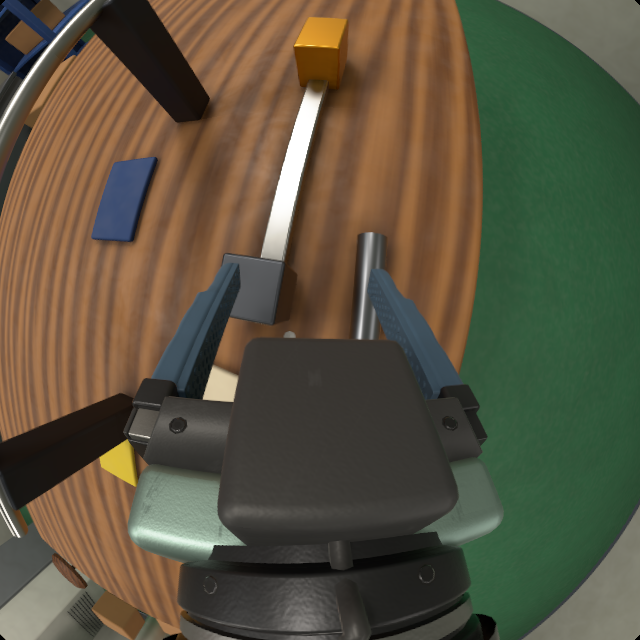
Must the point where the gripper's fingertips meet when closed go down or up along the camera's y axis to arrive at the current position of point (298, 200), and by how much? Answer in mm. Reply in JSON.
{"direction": "up", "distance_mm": 94}

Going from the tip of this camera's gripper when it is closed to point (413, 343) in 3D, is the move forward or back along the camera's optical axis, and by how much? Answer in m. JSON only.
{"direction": "back", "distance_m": 0.061}

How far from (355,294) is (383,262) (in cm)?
4.0

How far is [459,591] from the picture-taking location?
0.077ft

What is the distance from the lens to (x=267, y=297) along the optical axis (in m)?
0.199

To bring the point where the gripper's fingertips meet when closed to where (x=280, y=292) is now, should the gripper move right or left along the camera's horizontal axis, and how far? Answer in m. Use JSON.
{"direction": "left", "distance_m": 0.020}

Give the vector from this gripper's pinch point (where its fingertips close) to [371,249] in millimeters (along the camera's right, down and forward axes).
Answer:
(56, -37, 72)

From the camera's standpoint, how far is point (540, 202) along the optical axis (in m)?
0.993

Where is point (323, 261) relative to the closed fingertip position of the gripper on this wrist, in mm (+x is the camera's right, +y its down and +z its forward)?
(13, -32, 104)

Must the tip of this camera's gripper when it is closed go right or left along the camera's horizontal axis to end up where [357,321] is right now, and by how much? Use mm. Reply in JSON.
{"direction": "right", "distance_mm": 43}

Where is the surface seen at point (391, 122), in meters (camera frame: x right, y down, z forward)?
(0.086, -0.238, 0.258)

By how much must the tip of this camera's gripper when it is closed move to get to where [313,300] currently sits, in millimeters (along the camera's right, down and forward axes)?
(3, 7, 106)

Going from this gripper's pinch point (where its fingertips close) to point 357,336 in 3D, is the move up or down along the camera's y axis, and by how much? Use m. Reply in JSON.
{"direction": "down", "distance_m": 0.042}

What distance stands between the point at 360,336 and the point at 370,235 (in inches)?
3.67

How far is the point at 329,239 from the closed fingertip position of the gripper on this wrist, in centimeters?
11.8

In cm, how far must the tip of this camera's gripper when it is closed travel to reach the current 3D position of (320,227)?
12.4

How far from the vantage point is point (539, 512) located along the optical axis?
3.486 feet

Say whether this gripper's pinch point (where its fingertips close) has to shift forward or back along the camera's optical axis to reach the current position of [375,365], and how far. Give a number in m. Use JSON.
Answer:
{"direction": "back", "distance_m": 0.120}

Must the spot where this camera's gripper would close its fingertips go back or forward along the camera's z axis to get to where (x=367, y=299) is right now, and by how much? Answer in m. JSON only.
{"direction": "forward", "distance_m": 0.074}
